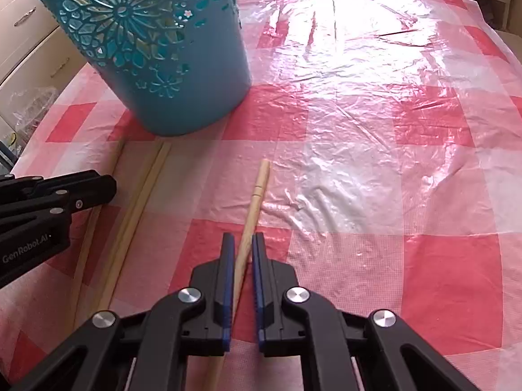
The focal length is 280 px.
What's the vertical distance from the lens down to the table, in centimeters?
12.3

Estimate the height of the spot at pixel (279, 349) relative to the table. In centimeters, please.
4.2

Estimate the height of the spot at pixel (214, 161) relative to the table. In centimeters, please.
0.0

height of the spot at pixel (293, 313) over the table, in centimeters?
3.9

